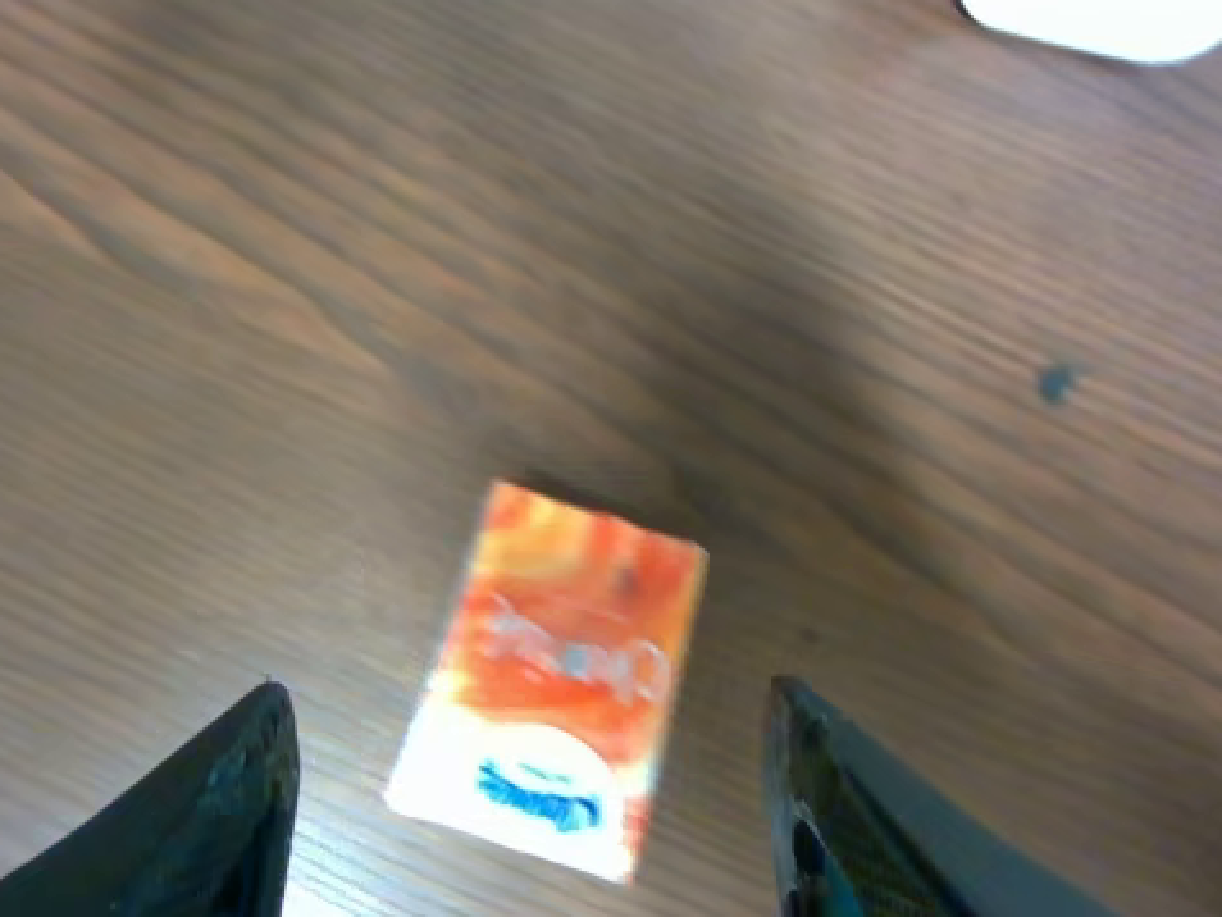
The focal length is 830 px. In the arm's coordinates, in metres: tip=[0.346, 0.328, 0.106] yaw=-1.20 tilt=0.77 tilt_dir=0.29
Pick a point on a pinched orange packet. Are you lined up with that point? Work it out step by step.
Pinched orange packet: pixel (529, 767)
Where the gripper would land, going straight down: (485, 752)
Offset right in the picture ~ 0.010 m
Offset up in the picture ~ -0.003 m
Picture right, in the arm's axes = (cos(yaw), sin(yaw)) = (cos(-1.20), sin(-1.20)) = (0.362, -0.932)
Picture up, in the arm's axes = (-sin(yaw), cos(yaw)) = (0.932, 0.362)
Move = offset right * picture right + offset up * picture up = 0.010 * (0.362, -0.932) + (-0.003) * (0.932, 0.362) = (0.001, -0.010) m
New position = tip + move = (0.346, 0.328) + (0.001, -0.010) = (0.347, 0.318) m
Length of the move = sqrt(0.001**2 + (-0.010)**2) = 0.010 m
Lined up (within 0.02 m)? 0.010 < 0.02, so yes
